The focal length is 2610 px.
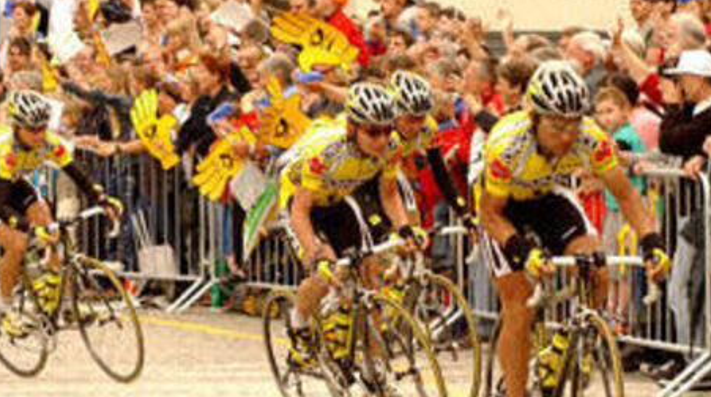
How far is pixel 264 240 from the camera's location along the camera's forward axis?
1959cm

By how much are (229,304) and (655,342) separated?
5405mm

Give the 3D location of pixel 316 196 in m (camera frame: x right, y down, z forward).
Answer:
(-0.20, -0.01, 13.36)

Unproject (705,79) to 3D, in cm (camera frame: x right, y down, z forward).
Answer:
(207, -70, 1538)

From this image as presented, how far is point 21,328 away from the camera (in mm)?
16334

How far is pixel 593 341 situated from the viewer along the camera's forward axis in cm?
1074

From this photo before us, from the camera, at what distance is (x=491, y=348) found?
38.0 ft

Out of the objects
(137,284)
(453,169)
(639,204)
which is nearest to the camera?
(639,204)

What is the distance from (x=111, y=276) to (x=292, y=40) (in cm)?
360

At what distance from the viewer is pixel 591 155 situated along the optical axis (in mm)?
11404

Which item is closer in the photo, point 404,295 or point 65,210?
point 404,295

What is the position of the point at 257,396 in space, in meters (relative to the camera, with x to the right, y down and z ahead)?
(-0.56, 1.13, 14.92)

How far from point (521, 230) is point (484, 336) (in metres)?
5.74

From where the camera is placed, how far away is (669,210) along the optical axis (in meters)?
15.3

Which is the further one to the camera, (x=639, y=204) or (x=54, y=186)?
(x=54, y=186)

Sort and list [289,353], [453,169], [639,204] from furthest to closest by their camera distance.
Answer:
[453,169] > [289,353] > [639,204]

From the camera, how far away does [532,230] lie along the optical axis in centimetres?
1177

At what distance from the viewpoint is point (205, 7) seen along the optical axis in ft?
77.9

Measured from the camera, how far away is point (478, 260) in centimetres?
1710

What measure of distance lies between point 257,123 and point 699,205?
193 inches

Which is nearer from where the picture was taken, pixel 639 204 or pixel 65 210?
pixel 639 204

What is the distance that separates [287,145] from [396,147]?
17.7 feet

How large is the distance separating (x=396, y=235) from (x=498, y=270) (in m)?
1.14
